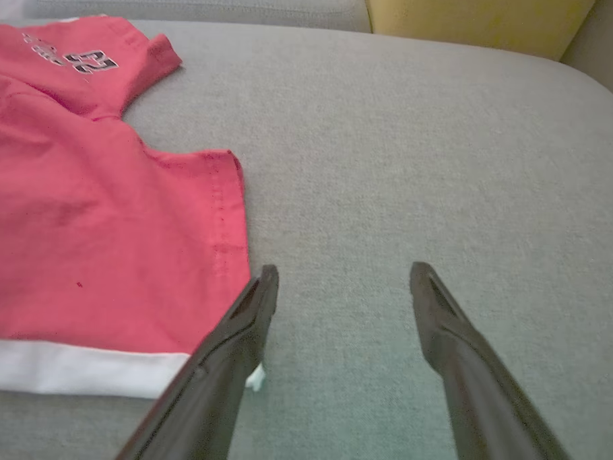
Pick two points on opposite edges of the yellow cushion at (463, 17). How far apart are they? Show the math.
True size ~ 31.2 cm
Edges: (370, 17), (585, 17)
Apparent size = 585 - 370 = 215 px
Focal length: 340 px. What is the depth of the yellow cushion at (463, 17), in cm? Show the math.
Distance = focal length * true size / apparent size = 340 * 31.2 / 215 = 49.3 cm
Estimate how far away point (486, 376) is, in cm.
6.6
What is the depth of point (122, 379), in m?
0.14
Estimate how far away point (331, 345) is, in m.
0.17
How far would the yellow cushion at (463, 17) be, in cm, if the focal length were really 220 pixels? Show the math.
Distance = focal length * true size / apparent size = 220 * 31.2 / 215 = 31.9 cm
